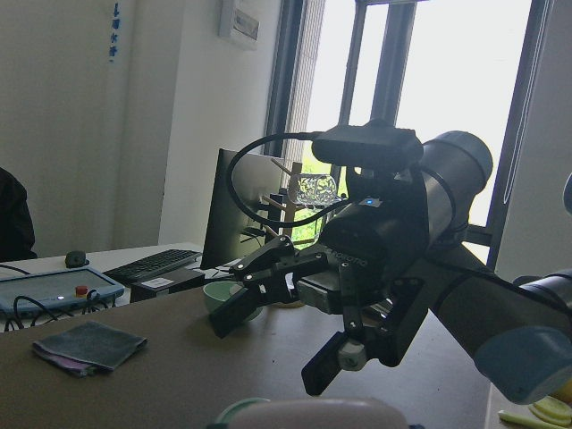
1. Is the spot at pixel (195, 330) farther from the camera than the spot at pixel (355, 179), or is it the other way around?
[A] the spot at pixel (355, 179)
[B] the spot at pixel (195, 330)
B
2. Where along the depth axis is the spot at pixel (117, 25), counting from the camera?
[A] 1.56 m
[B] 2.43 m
B
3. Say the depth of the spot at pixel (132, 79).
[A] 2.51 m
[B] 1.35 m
A
